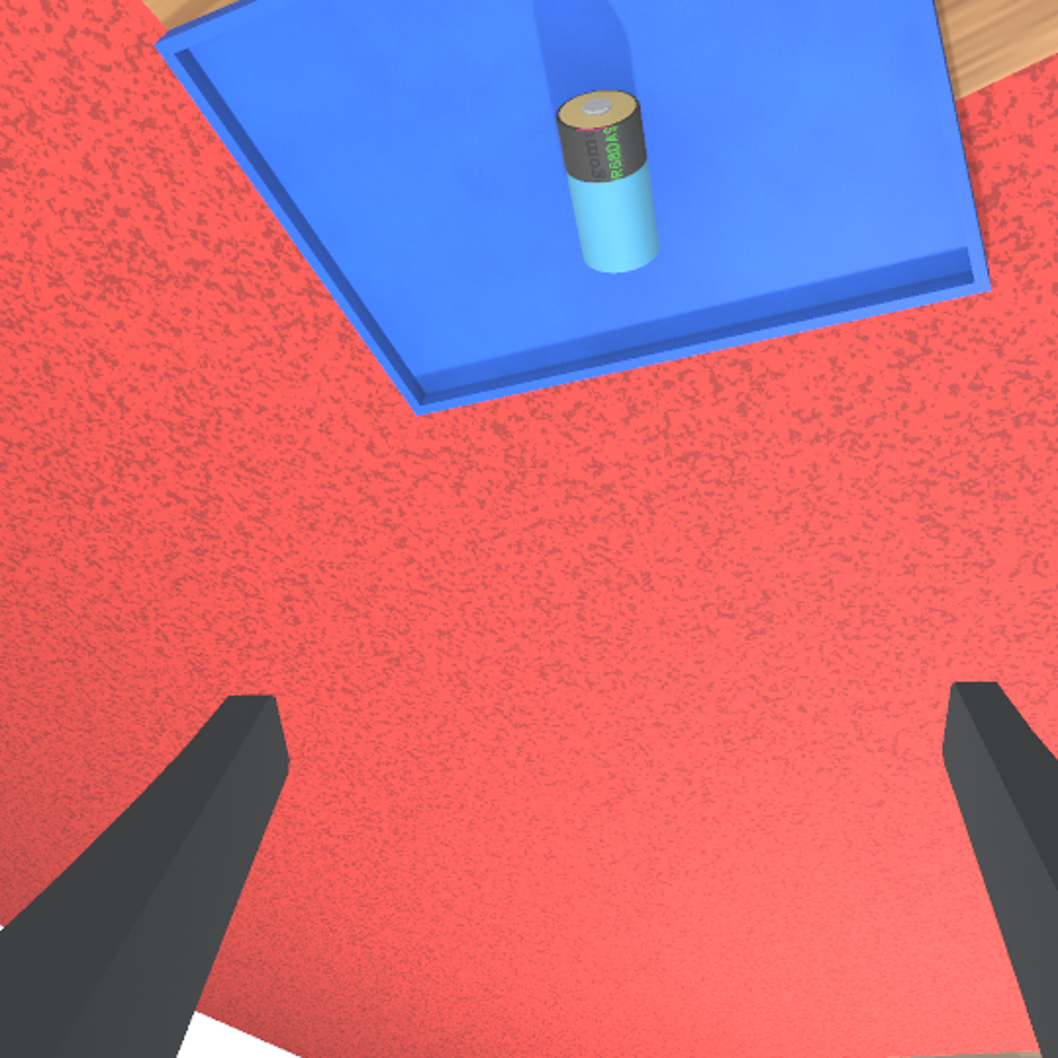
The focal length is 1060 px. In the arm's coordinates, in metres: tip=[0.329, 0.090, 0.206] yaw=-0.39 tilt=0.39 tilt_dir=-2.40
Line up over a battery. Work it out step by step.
Battery: at (610, 179)
Going straight down, the gripper lands at: (769, 3)
Error right in the picture ≈ -0.044 m
Error up in the picture ≈ -0.044 m
Picture right, in the arm's axes = (cos(yaw), sin(yaw)) = (cos(-0.39), sin(-0.39)) = (0.925, -0.380)
Picture up, in the arm's axes = (-sin(yaw), cos(yaw)) = (0.380, 0.925)
Move = error right × picture right + error up × picture up = -0.044 × (0.925, -0.380) + (-0.044) × (0.380, 0.925) = (-0.057, -0.024) m
Target = tip + move = (0.329, 0.090) + (-0.057, -0.024) = (0.272, 0.066) m
Length of the move = √((-0.057)² + (-0.024)²) = 0.062 m
Lined up already (within 0.02 m)? 0.062 ≥ 0.02, so no
